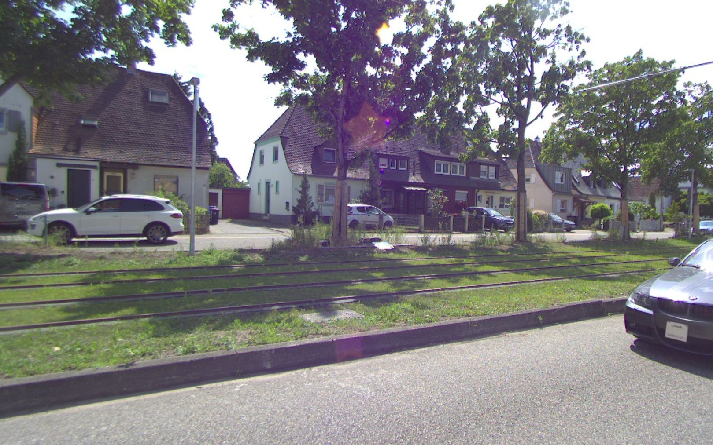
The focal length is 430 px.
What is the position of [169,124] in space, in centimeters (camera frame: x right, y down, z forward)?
(-1144, -581, 2718)

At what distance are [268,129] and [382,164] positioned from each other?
29.8ft

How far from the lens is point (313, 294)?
7.79 metres

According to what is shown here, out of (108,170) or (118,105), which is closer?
(108,170)

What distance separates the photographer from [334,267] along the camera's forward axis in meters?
11.2

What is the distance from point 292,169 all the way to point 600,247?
1878cm

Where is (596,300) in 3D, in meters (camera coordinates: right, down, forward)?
(4.01, 1.26, 7.05)

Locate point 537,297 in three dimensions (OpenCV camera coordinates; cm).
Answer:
(319, 126, 751)

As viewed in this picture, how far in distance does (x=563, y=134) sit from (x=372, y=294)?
22779mm

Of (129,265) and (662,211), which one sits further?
(662,211)

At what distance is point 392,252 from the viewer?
1463 centimetres

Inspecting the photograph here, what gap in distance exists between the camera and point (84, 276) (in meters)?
8.96

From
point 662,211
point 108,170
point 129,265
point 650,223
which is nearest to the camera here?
point 129,265

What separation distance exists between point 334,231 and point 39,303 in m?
10.1

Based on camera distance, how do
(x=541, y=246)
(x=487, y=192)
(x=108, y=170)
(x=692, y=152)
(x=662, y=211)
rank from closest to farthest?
1. (x=541, y=246)
2. (x=108, y=170)
3. (x=692, y=152)
4. (x=487, y=192)
5. (x=662, y=211)

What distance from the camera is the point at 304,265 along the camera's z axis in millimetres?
11395

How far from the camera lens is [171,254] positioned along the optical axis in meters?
11.9

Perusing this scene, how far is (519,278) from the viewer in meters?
9.71

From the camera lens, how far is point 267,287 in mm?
8218

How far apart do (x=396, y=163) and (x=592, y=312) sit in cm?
2851

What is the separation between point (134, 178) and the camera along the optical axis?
81.6 ft

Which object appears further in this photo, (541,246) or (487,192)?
(487,192)

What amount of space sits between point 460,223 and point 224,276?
22566mm
